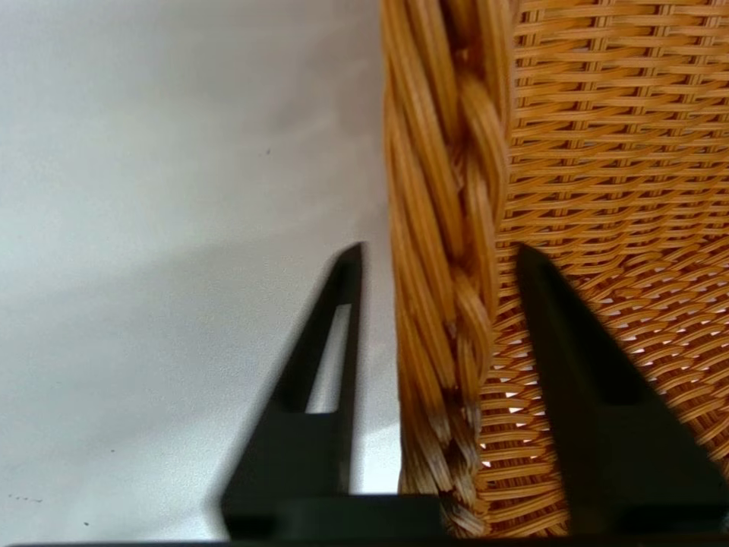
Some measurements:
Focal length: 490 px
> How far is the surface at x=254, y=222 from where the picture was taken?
Around 0.146 m
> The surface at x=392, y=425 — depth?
Around 0.210 m
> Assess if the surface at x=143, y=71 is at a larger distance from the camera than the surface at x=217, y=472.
No
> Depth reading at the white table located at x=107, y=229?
Around 0.134 m
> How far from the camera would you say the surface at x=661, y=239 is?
Around 0.168 m
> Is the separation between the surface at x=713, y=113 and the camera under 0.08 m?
No
